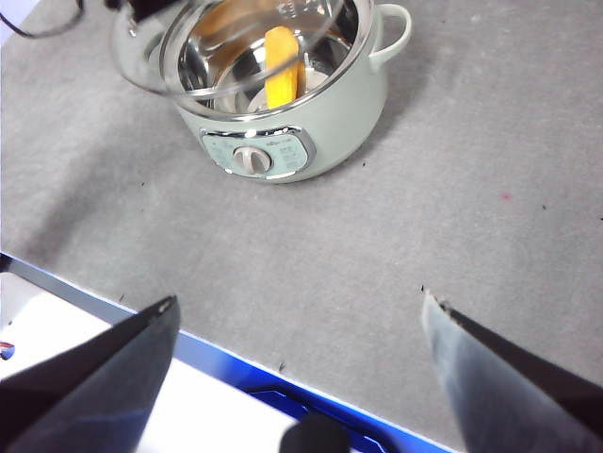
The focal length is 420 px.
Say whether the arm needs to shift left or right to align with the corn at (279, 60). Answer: left
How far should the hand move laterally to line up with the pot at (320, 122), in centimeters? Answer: 1.1 centimeters to the right
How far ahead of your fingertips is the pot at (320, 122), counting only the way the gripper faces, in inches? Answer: 12.8 inches
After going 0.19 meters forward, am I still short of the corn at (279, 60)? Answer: yes
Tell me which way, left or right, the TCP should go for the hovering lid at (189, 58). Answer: left
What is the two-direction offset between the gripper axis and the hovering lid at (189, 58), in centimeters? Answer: 13.7 centimeters to the left and 7.3 centimeters up
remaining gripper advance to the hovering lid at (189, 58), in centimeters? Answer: 42.2 centimeters
